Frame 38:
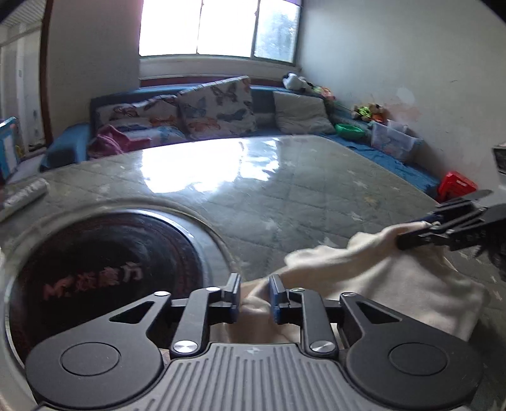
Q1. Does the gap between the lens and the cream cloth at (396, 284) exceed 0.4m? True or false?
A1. False

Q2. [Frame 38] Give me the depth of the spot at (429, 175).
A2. 1.50m, roughly.

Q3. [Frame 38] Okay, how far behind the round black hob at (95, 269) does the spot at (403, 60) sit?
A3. Around 1.23m, I think.

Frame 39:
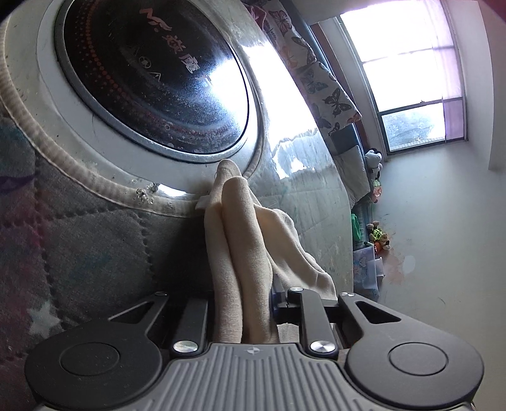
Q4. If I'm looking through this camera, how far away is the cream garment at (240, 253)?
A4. About 0.12m from the camera.

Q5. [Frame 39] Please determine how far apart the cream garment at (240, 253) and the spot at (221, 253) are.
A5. The distance is about 0.01m.

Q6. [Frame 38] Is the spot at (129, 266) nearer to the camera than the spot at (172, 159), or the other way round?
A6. That's the spot at (129, 266).

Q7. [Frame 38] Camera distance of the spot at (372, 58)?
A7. It's roughly 1.71m from the lens.

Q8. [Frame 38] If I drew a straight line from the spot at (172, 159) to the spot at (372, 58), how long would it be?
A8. They're about 2.41m apart.

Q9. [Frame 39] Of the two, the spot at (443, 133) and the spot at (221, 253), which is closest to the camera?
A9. The closer one is the spot at (221, 253).

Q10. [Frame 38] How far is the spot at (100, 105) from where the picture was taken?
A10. 1.25m or so.

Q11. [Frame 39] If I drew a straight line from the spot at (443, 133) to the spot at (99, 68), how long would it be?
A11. The distance is about 3.57m.

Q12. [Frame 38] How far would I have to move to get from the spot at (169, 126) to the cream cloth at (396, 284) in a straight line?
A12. Approximately 1.64m.

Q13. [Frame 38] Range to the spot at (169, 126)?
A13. 1.47m.

